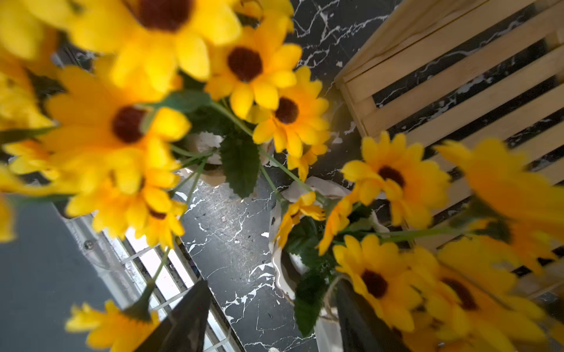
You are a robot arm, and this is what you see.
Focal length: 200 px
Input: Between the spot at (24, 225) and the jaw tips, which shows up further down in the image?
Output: The jaw tips.
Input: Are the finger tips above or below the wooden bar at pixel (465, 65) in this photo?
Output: Below.
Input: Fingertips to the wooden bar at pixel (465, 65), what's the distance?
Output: 0.242 m.
